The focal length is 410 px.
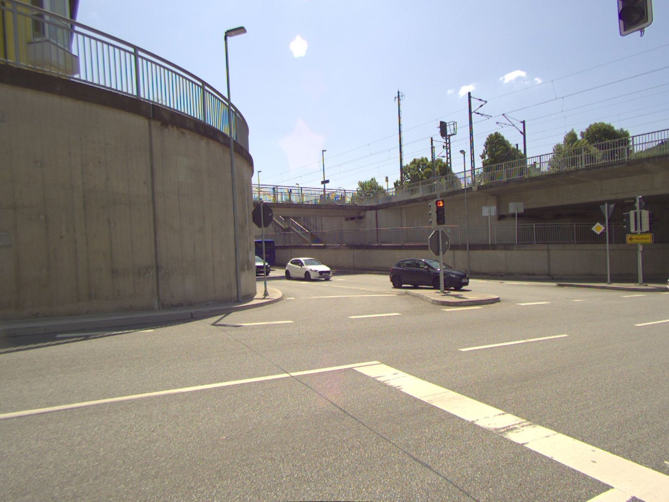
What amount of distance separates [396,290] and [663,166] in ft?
57.5

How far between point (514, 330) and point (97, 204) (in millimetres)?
9087

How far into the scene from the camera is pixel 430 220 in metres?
15.5

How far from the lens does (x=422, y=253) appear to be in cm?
3098

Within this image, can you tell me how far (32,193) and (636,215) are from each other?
126 feet

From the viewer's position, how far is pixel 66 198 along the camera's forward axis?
854 cm

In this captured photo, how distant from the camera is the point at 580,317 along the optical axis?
9.72 metres

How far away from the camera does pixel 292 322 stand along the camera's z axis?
865 centimetres

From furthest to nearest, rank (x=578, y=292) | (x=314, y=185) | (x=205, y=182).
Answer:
(x=314, y=185) > (x=578, y=292) > (x=205, y=182)

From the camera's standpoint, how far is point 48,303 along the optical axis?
27.0 ft

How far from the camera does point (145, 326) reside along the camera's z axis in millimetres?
7932

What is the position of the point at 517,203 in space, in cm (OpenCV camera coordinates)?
(1211, -305, 2747)

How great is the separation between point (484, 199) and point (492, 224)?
11.3 feet

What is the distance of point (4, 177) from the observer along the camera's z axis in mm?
7757

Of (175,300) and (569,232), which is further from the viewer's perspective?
(569,232)

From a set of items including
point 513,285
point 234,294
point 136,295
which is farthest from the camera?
point 513,285

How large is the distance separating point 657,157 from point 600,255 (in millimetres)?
7224

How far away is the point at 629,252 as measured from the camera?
87.4 ft

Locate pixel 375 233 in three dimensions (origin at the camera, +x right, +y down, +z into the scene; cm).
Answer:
(372, -151, 3744)

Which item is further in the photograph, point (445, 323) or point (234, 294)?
point (234, 294)

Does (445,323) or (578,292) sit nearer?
(445,323)

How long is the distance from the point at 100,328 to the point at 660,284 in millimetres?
17596

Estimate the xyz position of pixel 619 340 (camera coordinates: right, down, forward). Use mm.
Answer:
(4993, 1510, 7249)
